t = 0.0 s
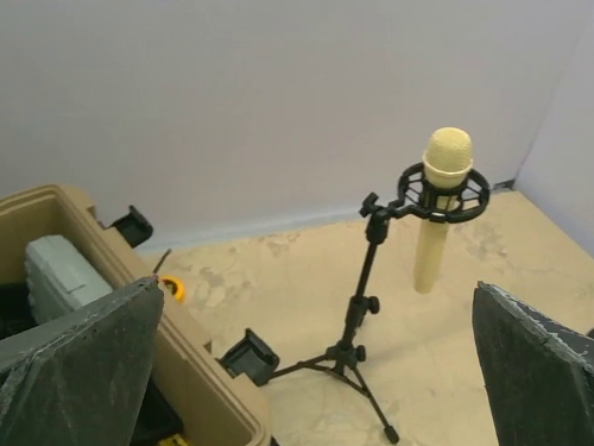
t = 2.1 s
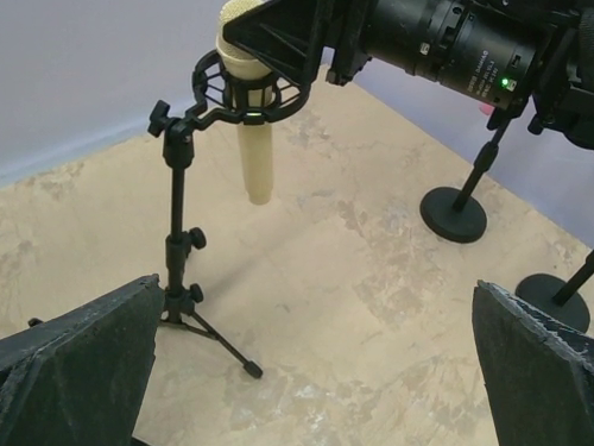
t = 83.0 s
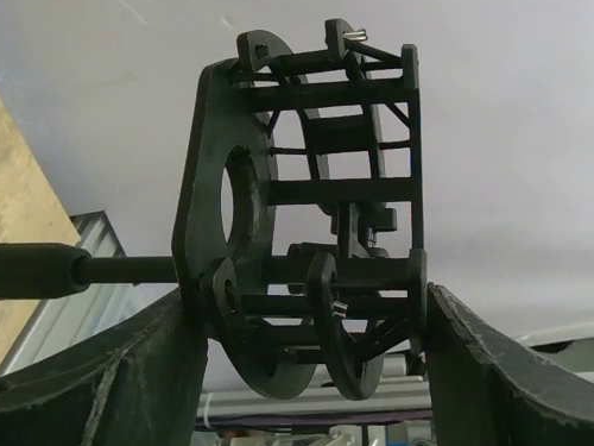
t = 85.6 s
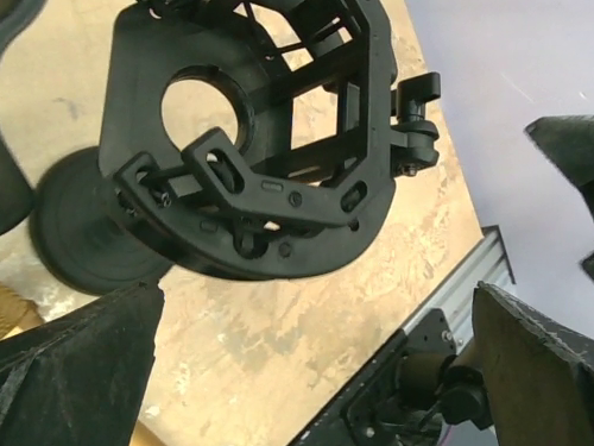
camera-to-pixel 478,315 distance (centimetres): 13.6
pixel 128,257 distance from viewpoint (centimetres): 38.0
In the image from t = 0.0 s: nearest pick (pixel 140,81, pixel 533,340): pixel 533,340
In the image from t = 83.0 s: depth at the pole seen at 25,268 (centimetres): 15.5
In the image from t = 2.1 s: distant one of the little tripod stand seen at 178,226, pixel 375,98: pixel 375,98
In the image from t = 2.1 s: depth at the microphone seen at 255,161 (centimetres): 50.1
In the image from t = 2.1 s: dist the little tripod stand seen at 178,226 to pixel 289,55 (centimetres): 19.1
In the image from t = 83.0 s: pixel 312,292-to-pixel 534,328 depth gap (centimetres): 51.6
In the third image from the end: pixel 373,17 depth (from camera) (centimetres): 29.8
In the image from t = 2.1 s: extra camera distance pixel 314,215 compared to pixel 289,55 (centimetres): 40.5
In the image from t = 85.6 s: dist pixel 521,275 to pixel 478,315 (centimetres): 69.6
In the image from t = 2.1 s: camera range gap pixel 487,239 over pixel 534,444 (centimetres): 68.7
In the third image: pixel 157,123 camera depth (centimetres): 44.5
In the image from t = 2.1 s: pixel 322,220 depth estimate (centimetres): 75.0
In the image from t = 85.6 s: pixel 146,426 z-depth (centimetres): 39.1
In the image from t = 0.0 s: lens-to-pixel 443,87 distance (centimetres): 88.4
